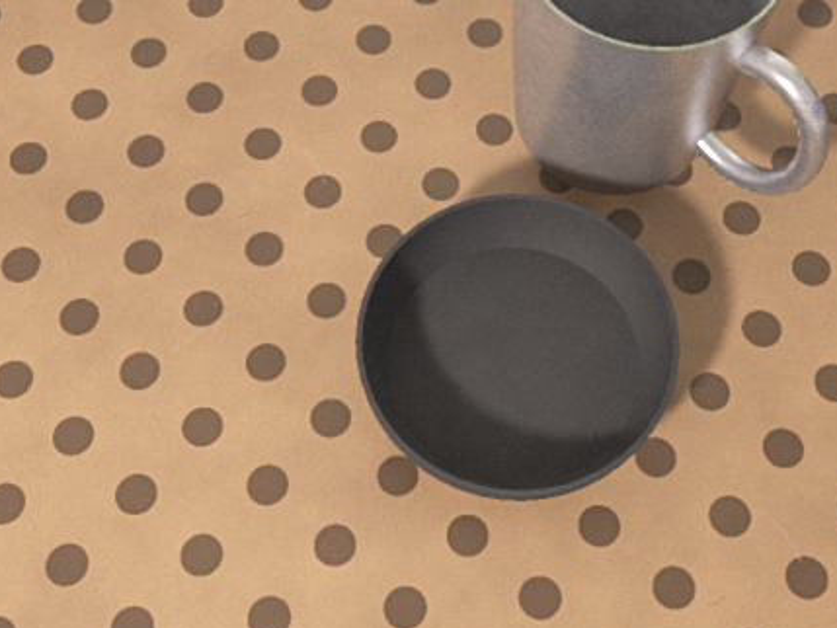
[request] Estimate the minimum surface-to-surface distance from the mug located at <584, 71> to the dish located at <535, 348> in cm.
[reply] 2.1
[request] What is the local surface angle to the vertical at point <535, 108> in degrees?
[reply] 4
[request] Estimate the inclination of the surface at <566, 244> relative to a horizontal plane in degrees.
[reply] 64
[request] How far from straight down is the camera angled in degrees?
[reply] 22
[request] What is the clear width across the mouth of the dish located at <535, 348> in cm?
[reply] 10.7
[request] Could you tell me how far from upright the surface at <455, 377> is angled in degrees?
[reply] 90
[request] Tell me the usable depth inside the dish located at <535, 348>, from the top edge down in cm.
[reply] 2.5
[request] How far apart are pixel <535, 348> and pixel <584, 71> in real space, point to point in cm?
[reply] 10.3
